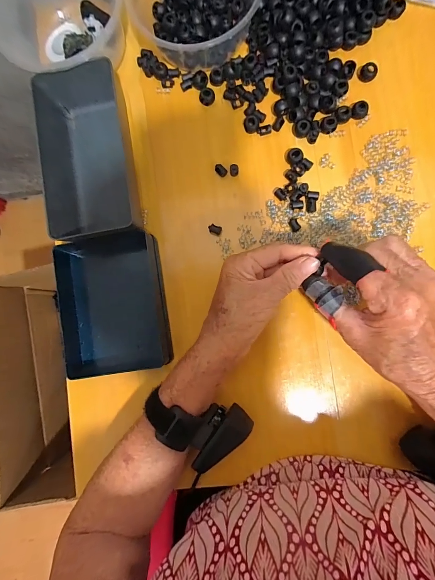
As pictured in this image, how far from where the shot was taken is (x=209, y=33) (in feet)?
1.086

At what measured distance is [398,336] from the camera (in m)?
0.202

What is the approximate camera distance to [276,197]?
0.323m

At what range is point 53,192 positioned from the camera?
0.309 m

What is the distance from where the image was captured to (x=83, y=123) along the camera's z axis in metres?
0.354

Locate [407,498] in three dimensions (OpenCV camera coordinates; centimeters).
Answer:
(15.1, 16.6, 23.2)

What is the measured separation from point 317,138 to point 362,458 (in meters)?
0.346

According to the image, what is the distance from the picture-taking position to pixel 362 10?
309 millimetres

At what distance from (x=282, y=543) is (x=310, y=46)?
476 millimetres

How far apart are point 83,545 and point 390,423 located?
0.299m

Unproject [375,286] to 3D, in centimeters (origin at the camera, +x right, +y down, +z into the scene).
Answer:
(11.2, -0.2, 20.4)

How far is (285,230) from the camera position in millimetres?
320

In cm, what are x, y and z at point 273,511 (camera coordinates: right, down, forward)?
(4.7, 18.7, 24.7)

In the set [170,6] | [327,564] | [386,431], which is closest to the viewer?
[327,564]

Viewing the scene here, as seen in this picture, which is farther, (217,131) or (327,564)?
(217,131)

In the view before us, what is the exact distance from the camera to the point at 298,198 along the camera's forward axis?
318mm

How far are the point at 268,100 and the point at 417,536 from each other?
418 mm

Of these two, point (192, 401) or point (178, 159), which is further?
point (178, 159)

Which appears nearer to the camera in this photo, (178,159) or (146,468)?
(146,468)

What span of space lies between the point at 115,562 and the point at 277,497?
0.458ft

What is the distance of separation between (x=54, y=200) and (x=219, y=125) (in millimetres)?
204

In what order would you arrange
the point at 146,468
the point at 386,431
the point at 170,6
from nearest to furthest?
1. the point at 146,468
2. the point at 386,431
3. the point at 170,6

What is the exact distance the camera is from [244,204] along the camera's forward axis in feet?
1.077
